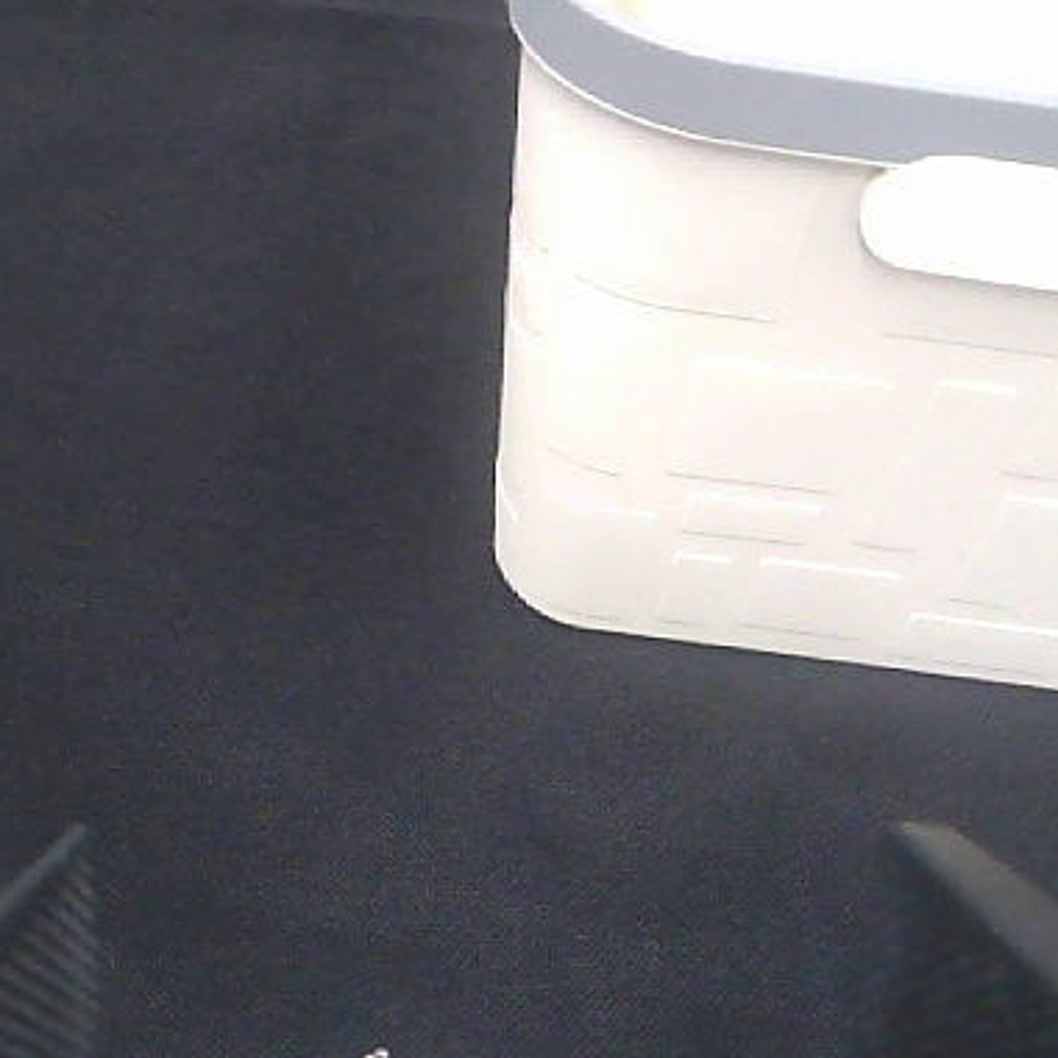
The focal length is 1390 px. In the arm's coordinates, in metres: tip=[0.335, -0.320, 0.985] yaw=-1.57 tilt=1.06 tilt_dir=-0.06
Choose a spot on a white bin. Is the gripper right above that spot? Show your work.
White bin: pixel (928, 391)
Where the gripper would land: below the picture
Error right in the picture ≈ 0.123 m
Error up in the picture ≈ 0.192 m
Picture right, in the arm's axes = (cos(yaw), sin(yaw)) = (cos(-1.57), sin(-1.57)) = (0.001, -1.000)
Picture up, in the arm's axes = (-sin(yaw), cos(yaw)) = (1.000, 0.001)
Move = error right × picture right + error up × picture up = 0.123 × (0.001, -1.000) + 0.192 × (1.000, 0.001) = (0.192, -0.123) m
New position = tip + move = (0.335, -0.320) + (0.192, -0.123) = (0.527, -0.443) m
Length of the move = √(0.192² + (-0.123)²) = 0.228 m
Lined up (within 0.02 m)? 0.228 ≥ 0.02, so no
